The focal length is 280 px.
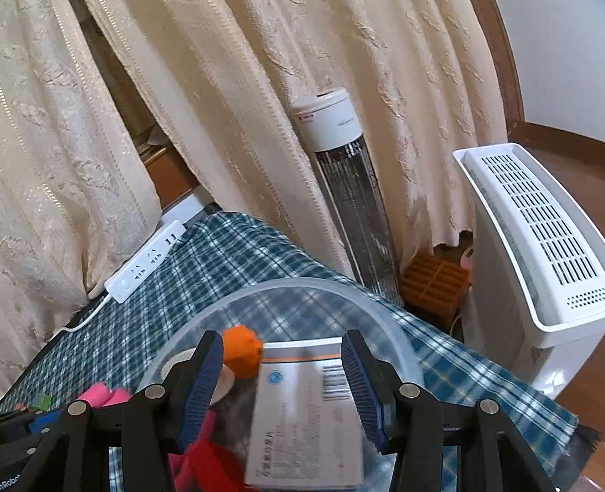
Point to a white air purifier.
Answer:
(543, 239)

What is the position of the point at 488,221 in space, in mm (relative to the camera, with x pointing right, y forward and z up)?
(337, 430, 49)

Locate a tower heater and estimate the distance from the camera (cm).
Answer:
(342,179), 55.9 cm

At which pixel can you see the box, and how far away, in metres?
[305,417], 0.140 metres

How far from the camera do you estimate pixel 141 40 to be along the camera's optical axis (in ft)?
1.219

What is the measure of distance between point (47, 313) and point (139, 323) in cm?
33.0

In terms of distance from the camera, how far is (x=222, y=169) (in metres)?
0.548

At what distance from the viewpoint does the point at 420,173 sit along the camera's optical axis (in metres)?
0.879

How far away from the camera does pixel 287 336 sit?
0.761 ft

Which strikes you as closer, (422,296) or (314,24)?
(314,24)

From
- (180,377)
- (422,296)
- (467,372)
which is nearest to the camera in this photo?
(180,377)

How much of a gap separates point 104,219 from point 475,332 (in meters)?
1.023

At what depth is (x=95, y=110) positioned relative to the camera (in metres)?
0.320

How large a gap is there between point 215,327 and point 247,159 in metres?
0.356

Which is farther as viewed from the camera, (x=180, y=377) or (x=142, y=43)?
(x=142, y=43)

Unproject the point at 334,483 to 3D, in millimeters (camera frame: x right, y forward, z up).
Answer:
(19, 105, -120)

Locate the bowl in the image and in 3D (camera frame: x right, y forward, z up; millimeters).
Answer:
[305,284], at (3, 223, -31)

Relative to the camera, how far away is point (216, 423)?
0.601 ft

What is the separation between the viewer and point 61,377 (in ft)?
1.045

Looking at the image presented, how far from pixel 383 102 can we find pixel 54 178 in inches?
29.73

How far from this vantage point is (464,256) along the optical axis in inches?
41.70
